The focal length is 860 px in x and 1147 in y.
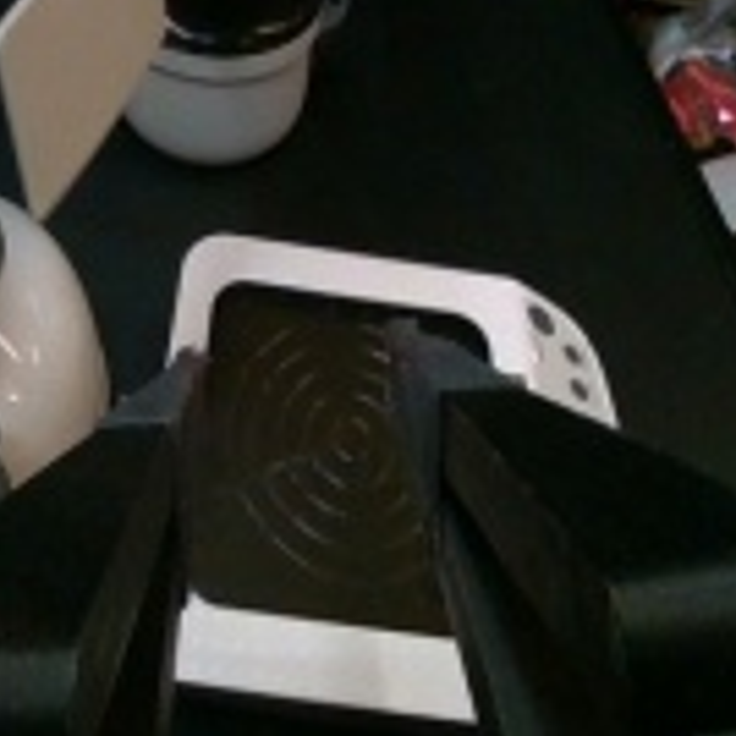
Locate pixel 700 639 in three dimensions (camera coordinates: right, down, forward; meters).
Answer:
(0.028, 0.017, 0.077)

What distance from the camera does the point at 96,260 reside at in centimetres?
40.1

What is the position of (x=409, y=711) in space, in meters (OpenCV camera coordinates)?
(0.012, 0.079, 0.277)

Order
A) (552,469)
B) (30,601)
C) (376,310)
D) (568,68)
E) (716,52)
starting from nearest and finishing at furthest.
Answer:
(30,601) < (552,469) < (376,310) < (568,68) < (716,52)

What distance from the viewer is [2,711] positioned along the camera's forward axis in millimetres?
70

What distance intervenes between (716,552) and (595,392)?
306 mm

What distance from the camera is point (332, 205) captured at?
0.450 metres

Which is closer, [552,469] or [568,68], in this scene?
[552,469]

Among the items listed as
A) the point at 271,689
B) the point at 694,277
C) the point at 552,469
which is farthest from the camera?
the point at 694,277

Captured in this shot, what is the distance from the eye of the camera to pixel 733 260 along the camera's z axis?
47.9 cm

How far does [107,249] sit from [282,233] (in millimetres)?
88

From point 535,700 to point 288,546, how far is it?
194mm

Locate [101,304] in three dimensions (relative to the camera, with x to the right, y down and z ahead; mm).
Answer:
(-123, -22, 386)

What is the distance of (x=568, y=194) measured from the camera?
0.489 m

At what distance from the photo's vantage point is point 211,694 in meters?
0.275

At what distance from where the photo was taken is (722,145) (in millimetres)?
740

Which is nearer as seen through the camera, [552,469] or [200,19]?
[552,469]

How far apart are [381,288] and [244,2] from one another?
14.6cm

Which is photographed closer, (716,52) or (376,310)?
(376,310)

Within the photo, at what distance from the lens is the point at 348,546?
306mm

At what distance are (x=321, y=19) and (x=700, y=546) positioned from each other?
42.0 cm

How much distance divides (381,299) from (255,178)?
11.6 cm

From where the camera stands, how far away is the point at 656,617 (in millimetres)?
78
